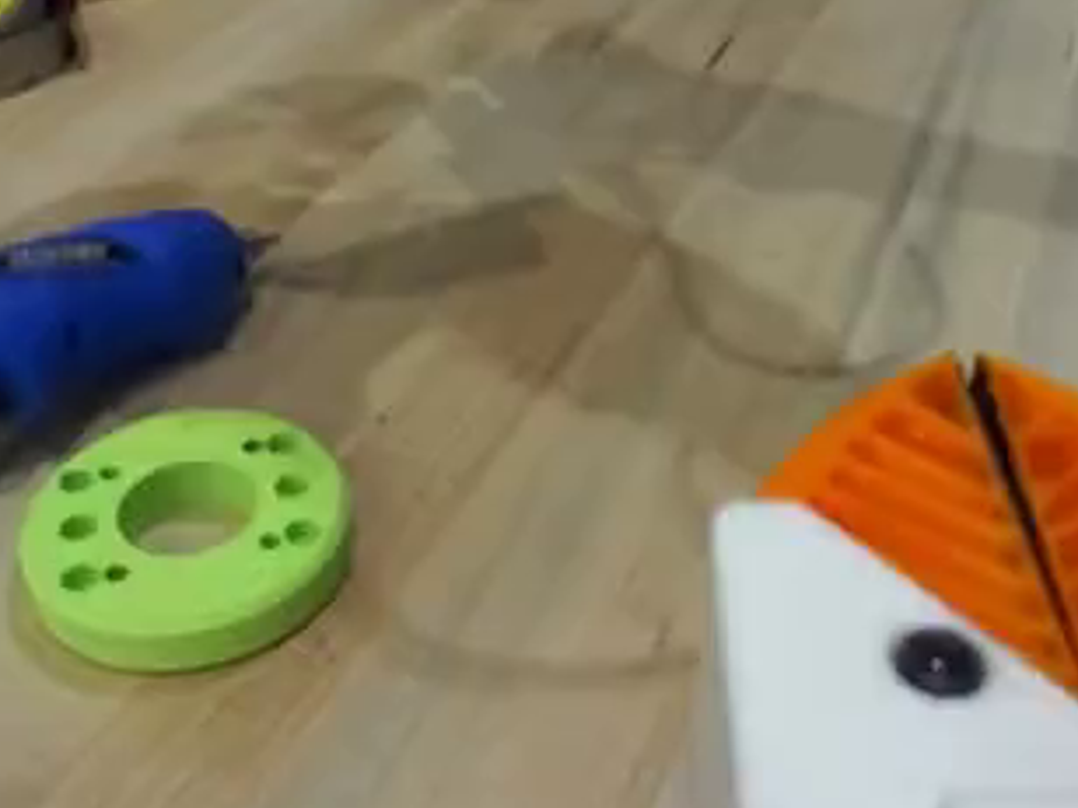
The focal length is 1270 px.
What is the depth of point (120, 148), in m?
0.55
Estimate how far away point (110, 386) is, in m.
0.42
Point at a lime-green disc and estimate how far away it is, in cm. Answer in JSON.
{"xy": [155, 613], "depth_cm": 33.0}
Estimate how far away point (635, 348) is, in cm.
46.5
